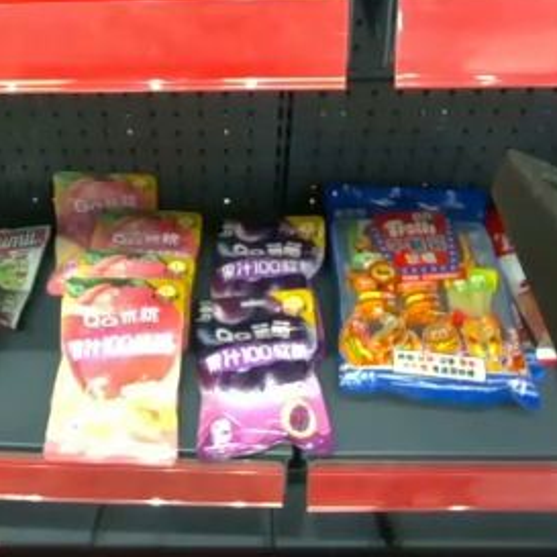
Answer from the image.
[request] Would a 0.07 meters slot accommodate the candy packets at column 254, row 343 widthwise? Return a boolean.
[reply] false
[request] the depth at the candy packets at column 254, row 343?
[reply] around 59.6 centimeters
